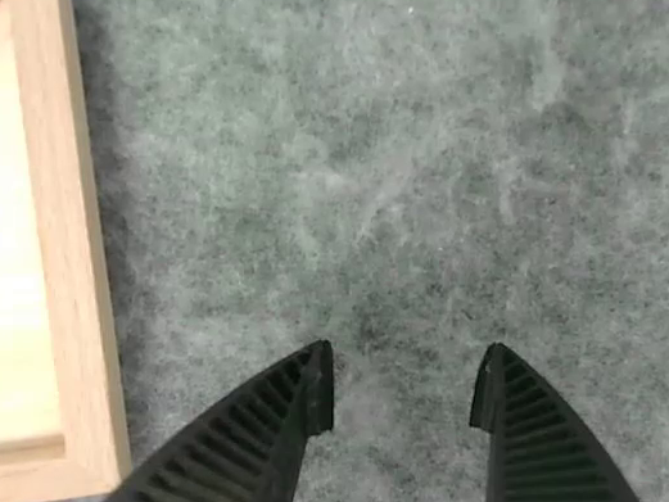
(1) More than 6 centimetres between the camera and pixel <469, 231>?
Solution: Yes
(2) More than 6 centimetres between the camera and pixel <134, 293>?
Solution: Yes
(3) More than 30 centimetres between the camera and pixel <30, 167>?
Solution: No
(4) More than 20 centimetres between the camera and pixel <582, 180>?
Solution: No
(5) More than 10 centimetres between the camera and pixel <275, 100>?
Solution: Yes
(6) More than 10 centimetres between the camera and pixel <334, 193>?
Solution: Yes
